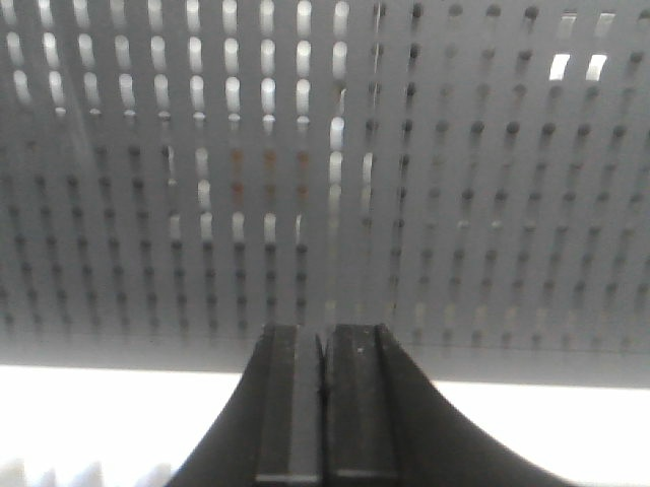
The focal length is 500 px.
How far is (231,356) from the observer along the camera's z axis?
26.5 cm

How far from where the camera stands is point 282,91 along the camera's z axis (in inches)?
8.54

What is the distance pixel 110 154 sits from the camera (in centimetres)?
22.8

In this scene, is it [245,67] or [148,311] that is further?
[148,311]

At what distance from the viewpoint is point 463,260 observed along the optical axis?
9.84 inches

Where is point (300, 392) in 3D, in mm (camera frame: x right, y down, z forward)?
(-4, 27, 82)

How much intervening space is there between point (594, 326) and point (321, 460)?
0.734 ft

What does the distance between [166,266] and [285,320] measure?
70 millimetres

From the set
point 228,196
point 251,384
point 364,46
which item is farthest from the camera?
point 228,196

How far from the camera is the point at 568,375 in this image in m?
0.246

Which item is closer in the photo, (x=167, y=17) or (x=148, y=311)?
(x=167, y=17)

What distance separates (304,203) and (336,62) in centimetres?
6.4

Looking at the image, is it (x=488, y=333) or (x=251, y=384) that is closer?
(x=251, y=384)

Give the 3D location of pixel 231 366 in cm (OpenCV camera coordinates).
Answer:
(-4.8, 7.3, 26.2)

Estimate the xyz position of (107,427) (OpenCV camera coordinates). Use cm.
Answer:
(-10.4, 9.6, 24.3)

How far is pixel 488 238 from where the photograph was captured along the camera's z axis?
24.5cm

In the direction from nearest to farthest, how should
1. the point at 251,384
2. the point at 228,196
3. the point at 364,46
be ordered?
the point at 251,384
the point at 364,46
the point at 228,196

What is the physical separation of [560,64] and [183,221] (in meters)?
0.185

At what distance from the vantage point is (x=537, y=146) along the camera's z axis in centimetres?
22.6

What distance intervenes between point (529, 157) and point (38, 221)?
0.231 meters

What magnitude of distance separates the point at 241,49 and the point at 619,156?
17.4 centimetres

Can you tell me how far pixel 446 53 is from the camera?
0.209 m

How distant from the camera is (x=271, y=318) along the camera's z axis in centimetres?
24.4
